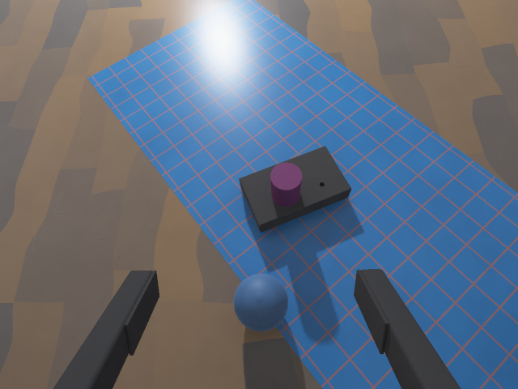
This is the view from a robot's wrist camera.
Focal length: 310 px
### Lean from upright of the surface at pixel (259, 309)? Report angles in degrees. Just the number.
69

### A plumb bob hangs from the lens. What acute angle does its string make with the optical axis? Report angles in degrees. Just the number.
27

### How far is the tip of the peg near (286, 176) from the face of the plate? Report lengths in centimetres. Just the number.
3

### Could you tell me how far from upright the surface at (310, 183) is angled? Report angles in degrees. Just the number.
90

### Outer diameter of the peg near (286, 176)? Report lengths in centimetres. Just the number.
3

